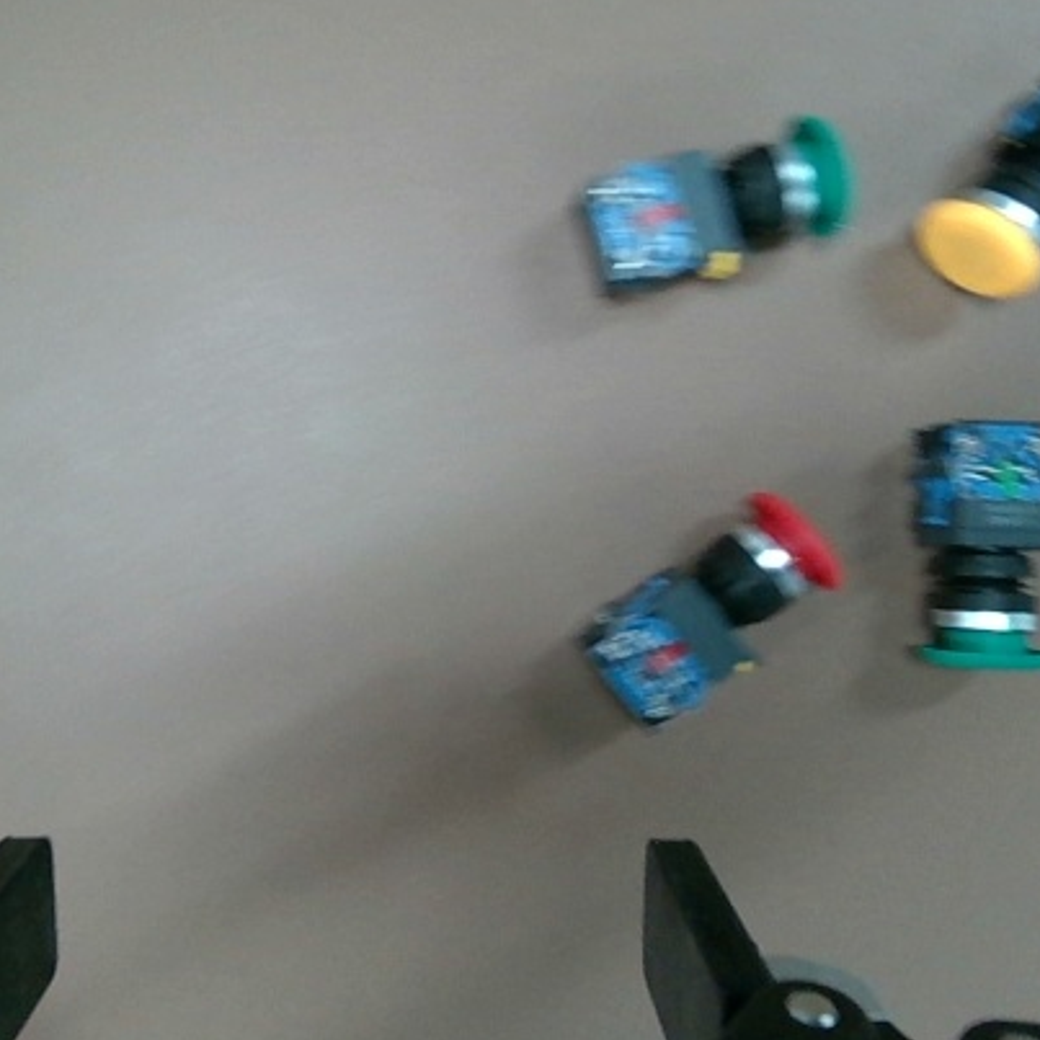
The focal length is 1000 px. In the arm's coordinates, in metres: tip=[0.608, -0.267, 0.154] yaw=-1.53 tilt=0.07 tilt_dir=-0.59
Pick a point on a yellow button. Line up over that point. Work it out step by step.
Yellow button: pixel (1033, 176)
Where the gripper would land: (364, 662)
Error right in the image ≈ 0.211 m
Error up in the image ≈ 0.150 m
Image right, in the arm's axes = (cos(yaw), sin(yaw)) = (cos(-1.53), sin(-1.53)) = (0.041, -0.999)
Image up, in the arm's axes = (-sin(yaw), cos(yaw)) = (0.999, 0.041)
Move = error right × image right + error up × image up = 0.211 × (0.041, -0.999) + 0.150 × (0.999, 0.041) = (0.159, -0.205) m
Target = tip + move = (0.608, -0.267) + (0.159, -0.205) = (0.767, -0.472) m
Length of the move = √(0.159² + (-0.205)²) = 0.259 m
Already lined up (within 0.02 m)? 0.259 ≥ 0.02, so no
